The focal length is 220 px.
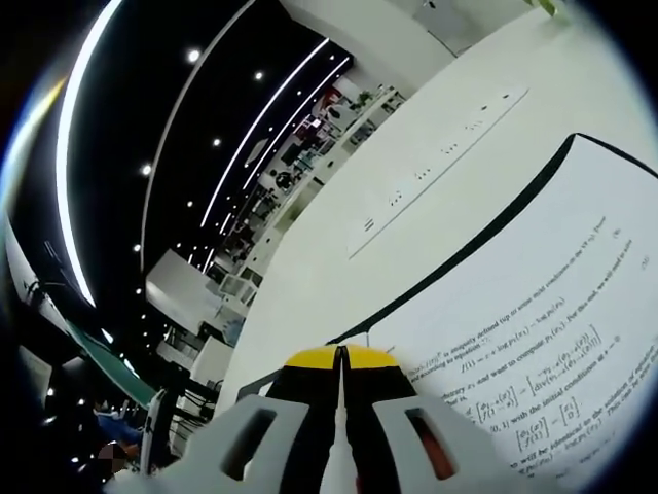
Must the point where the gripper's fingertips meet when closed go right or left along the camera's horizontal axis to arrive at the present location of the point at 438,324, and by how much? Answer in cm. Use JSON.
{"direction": "right", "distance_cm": 5.0}

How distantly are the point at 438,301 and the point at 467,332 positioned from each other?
3.0cm

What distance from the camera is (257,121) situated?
4.055m

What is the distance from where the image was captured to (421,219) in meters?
0.189

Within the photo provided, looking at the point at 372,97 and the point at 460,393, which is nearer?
the point at 460,393

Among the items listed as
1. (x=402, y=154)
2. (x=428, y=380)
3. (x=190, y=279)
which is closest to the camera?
(x=428, y=380)

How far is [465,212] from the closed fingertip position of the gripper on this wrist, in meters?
0.132

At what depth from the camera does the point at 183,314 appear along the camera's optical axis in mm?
3353

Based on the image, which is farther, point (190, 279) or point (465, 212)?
point (190, 279)

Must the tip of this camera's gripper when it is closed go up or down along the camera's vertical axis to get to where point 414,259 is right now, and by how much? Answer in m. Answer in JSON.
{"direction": "up", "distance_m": 0.055}

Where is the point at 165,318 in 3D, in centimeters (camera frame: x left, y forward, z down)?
(397.5, 366.7, 153.6)

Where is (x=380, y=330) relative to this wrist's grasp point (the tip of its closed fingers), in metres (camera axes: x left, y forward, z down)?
(-0.025, 0.013, -0.008)

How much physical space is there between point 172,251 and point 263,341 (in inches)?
199.98

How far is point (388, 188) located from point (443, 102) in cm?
25.6

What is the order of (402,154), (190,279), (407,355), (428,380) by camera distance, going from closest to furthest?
(428,380)
(407,355)
(402,154)
(190,279)

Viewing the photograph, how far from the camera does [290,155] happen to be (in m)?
5.110

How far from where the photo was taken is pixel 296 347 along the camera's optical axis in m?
0.239

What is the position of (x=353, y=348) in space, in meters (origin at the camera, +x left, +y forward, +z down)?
(-0.008, 0.101, 0.048)

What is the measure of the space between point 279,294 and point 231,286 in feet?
9.484

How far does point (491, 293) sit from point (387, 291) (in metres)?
0.092

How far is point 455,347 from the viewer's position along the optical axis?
3.37 inches

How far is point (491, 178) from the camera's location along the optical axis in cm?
13.3

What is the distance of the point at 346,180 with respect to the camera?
572 mm

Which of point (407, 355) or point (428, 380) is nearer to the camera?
point (428, 380)

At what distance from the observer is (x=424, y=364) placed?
94 mm

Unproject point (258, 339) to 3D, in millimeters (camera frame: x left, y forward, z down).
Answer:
(157, 388, 173)
